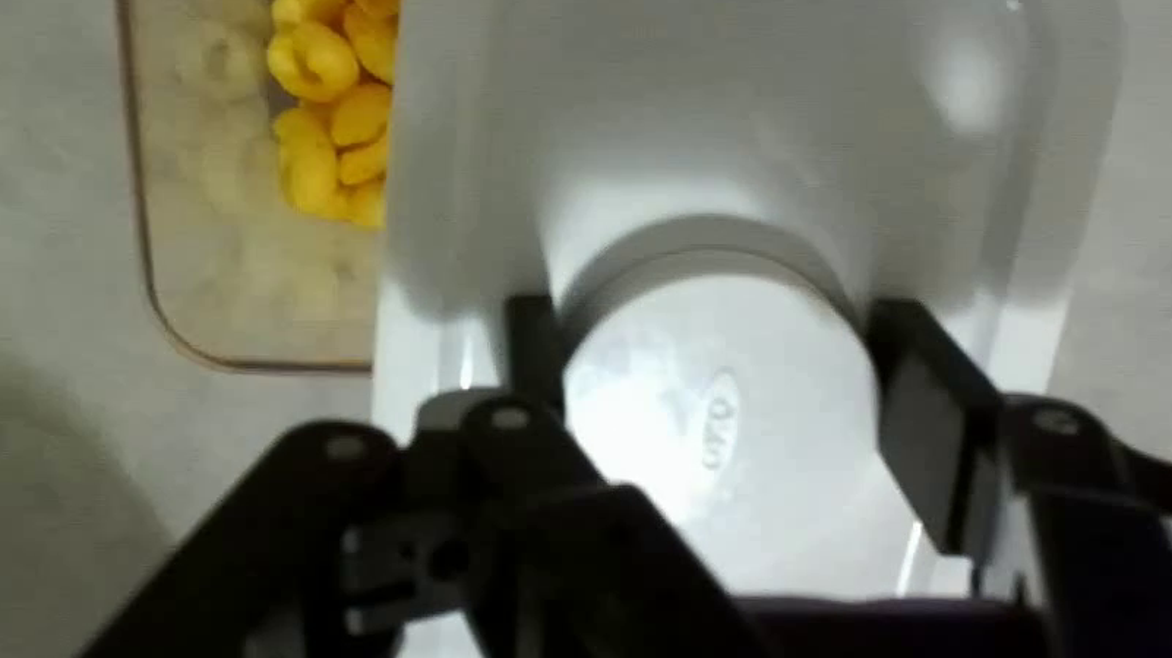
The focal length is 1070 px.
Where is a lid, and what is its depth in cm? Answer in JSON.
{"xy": [757, 92], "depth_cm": 16.5}
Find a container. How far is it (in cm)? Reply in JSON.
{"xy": [256, 271], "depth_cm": 41.3}
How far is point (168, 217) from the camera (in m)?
0.409
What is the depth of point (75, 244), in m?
0.412
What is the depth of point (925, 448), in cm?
14.5
